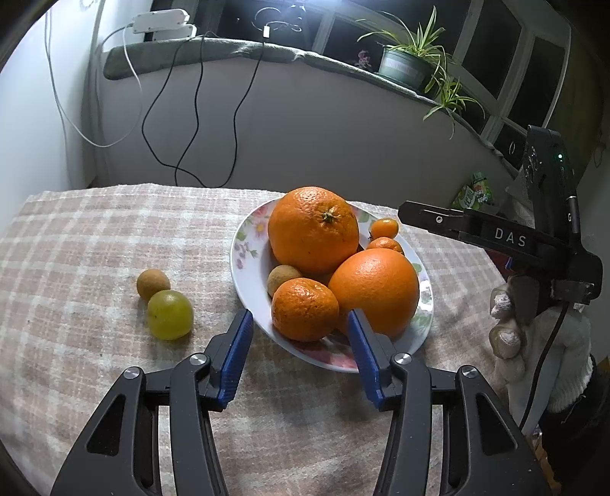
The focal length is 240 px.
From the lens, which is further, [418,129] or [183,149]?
[418,129]

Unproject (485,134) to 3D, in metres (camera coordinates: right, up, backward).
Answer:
(1.563, 1.013, -1.331)

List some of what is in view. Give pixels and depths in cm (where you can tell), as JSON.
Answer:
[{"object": "mandarin", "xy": [305, 309], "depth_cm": 12.3}, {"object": "green grape", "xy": [169, 314], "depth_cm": 12.6}, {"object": "flowered white plate", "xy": [244, 267], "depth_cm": 16.5}, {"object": "potted plant", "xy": [403, 68], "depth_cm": 43.9}, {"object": "brown longan", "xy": [282, 276]}, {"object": "checked pink cloth", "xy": [95, 237]}]

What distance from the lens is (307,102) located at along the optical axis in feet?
1.451

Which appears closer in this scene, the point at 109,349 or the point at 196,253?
the point at 109,349

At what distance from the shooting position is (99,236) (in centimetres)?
17.1

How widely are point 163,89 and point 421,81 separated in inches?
25.44

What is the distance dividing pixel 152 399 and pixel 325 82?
0.565 meters

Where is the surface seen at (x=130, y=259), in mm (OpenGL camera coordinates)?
(-151, -5, -169)

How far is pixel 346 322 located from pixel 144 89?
543 mm

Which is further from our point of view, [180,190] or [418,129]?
[418,129]

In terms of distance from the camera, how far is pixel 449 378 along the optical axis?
0.217 feet

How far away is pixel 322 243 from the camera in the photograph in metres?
0.164

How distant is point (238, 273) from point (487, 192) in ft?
3.033

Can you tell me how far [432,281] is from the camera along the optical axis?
0.839ft

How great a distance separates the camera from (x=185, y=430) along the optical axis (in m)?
0.043

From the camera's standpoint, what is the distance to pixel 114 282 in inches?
5.91

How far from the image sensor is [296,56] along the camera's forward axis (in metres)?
0.352
